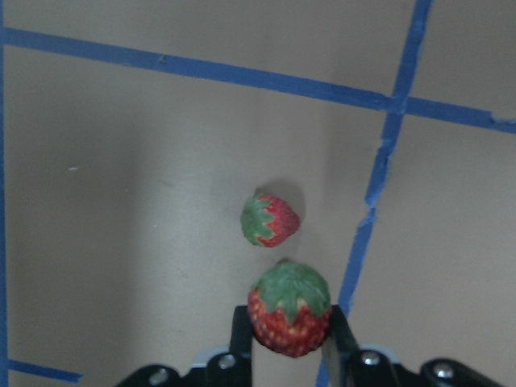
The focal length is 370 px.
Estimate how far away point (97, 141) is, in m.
0.231
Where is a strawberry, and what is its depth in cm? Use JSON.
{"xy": [289, 306], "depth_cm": 13.5}
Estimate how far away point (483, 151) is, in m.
0.220
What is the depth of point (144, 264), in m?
0.252
